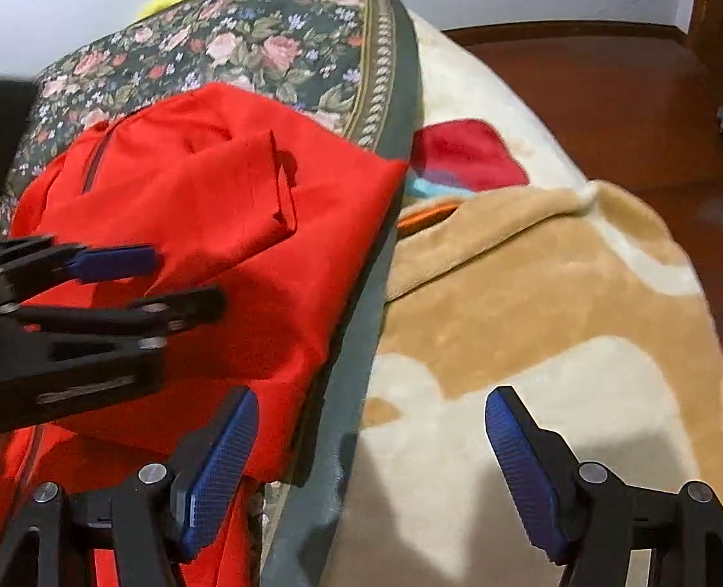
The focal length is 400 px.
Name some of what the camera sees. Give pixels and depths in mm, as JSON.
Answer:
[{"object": "blanket", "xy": [541, 288], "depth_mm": 168}, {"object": "red garment", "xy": [227, 204], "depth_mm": 225}, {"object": "floral cover", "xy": [277, 29], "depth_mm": 388}]

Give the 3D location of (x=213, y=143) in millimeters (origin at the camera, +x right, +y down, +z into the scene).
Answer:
(-112, -113, 268)

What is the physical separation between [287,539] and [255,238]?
0.506ft

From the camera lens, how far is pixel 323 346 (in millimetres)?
181

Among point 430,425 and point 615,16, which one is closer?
point 430,425

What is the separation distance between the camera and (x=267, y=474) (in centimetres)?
15.2

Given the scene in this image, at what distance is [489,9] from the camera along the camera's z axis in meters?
1.131

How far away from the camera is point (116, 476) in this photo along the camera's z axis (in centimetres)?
16.6

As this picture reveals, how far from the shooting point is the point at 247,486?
0.523 ft

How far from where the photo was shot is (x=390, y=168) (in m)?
0.243

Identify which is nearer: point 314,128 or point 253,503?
point 253,503

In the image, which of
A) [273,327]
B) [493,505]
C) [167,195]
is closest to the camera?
[493,505]

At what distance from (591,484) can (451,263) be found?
139 mm

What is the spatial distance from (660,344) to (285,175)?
233 millimetres

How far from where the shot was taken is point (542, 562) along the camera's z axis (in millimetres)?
111

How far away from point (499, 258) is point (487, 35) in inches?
57.22

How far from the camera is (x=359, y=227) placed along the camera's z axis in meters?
0.215

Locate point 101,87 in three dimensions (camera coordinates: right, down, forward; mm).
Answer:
(-403, -318, 454)
